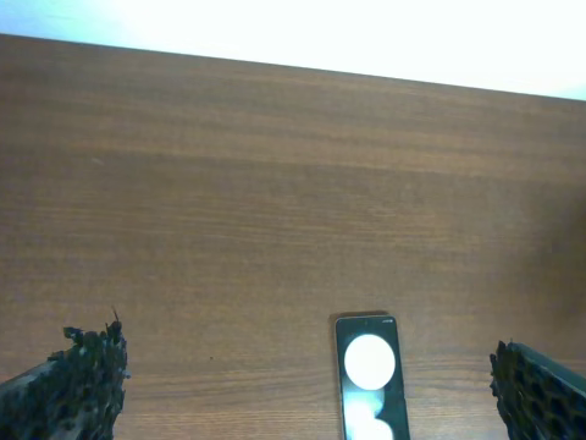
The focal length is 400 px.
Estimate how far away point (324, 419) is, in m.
0.407
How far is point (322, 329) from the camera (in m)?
0.438
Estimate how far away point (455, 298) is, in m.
0.478
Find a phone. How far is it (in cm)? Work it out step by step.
Location: (368, 335)
Endpoints: (340, 380), (402, 375)
Span in pixels = √((402 − 340)² + (380 − 375)²) = 62 px
Actual span ≈ 6.9 cm
Depth = focal length × actual span / span in pixels = 400 × 6.9 / 62 = 44.5 cm
